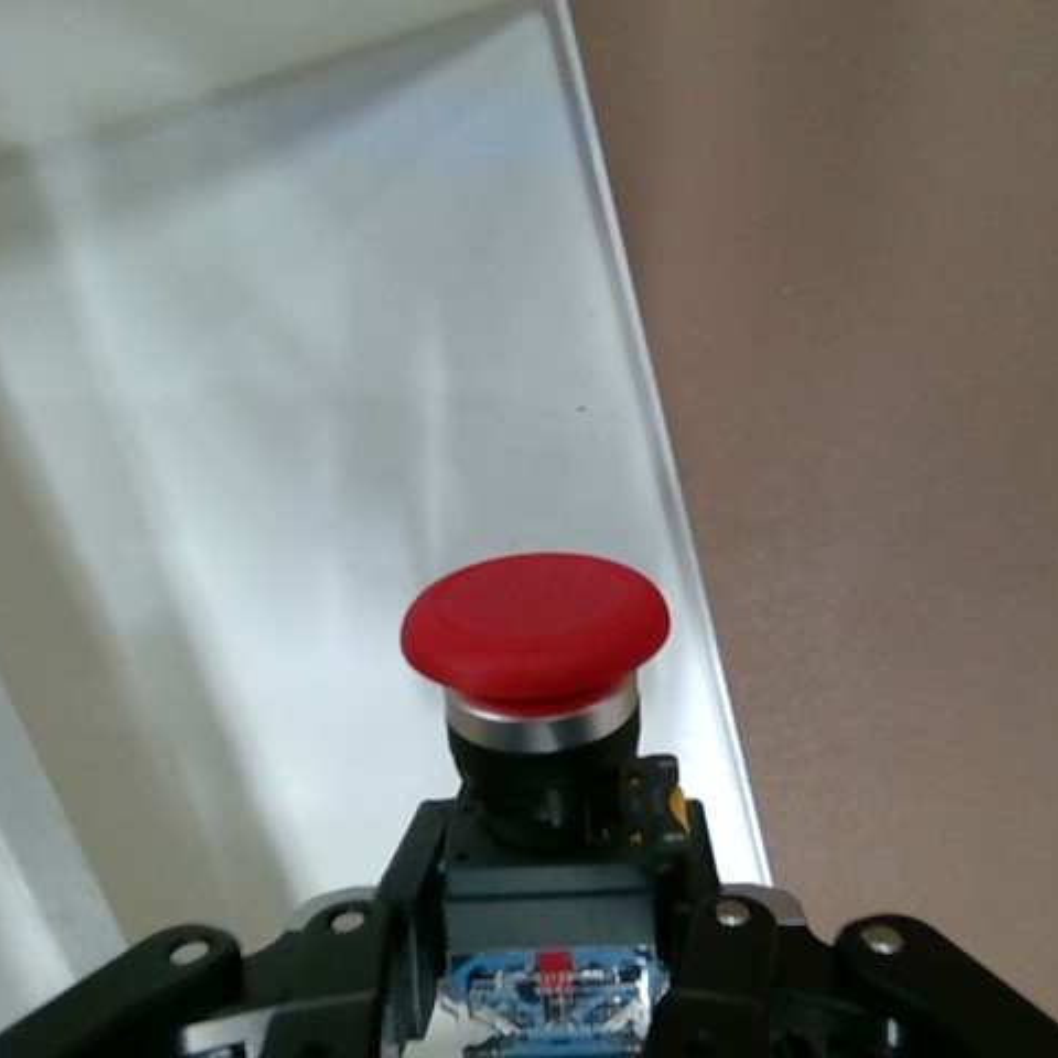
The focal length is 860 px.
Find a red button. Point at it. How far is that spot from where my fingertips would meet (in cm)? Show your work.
Where the fingertips would meet: at (559, 843), depth ≈ 16.4 cm
Red button: at (525, 633), depth ≈ 12.3 cm
Forward = object depth - fingertip depth = 12.3 - 16.4 = -4.1 cm
Right of the fingertips ≈ -0.2 cm
Down from the fingertips ≈ -4.5 cm
Distance = √(forward² + right² + down²) = √((-4.1)² + (-0.2)² + (-4.5)²) = 6.1 cm
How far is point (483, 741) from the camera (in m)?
0.124
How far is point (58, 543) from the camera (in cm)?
19.2
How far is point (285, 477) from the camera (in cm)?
18.7
